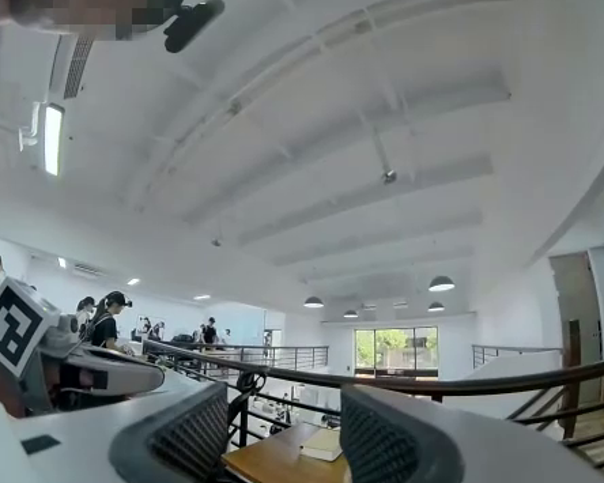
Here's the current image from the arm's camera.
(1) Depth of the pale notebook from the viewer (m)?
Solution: 0.61
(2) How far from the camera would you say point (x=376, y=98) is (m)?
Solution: 2.13
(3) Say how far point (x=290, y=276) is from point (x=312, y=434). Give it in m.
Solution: 5.47
